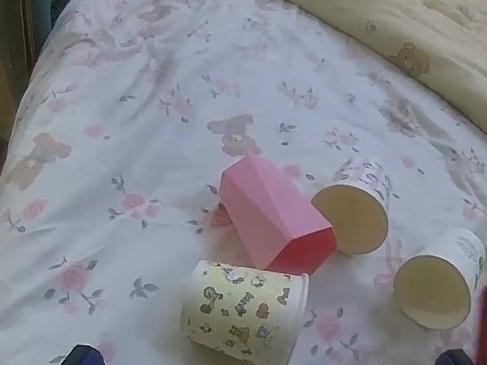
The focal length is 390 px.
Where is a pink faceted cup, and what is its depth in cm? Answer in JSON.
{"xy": [276, 224], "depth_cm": 26.7}
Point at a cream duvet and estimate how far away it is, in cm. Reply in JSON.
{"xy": [454, 27], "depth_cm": 59.5}
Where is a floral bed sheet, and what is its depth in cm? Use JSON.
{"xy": [154, 102], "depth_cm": 38.2}
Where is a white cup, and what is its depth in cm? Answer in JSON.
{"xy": [438, 277], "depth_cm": 28.6}
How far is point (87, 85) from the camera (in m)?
0.365
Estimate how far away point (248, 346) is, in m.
0.227
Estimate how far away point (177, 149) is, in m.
0.360
